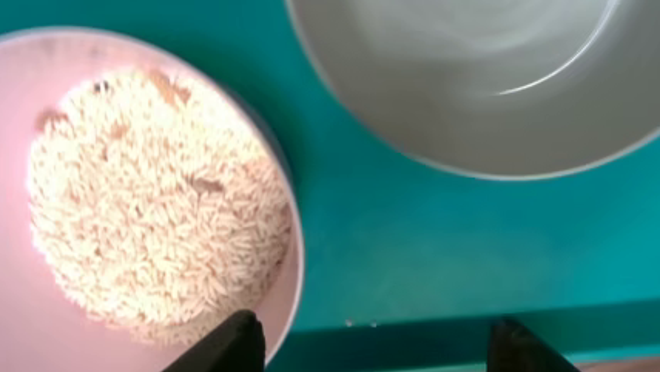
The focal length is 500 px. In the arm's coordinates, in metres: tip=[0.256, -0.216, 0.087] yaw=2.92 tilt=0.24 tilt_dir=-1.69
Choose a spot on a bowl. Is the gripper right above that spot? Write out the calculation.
Bowl: pixel (528, 13)
Going straight down, the gripper lands at: (382, 196)
Gap right in the picture ≈ 0.048 m
Gap up in the picture ≈ 0.066 m
Picture right, in the arm's axes = (cos(yaw), sin(yaw)) = (cos(2.92), sin(2.92)) = (-0.976, 0.220)
Picture up, in the arm's axes = (-sin(yaw), cos(yaw)) = (-0.220, -0.976)
Move = gap right · picture right + gap up · picture up = 0.048 · (-0.976, 0.220) + 0.066 · (-0.220, -0.976) = (-0.061, -0.054) m
Goal = tip + move = (0.256, -0.216) + (-0.061, -0.054) = (0.195, -0.270) m
Length of the move = √((-0.061)² + (-0.054)²) = 0.081 m
Lined up (within 0.02 m)? 0.081 ≥ 0.02, so no
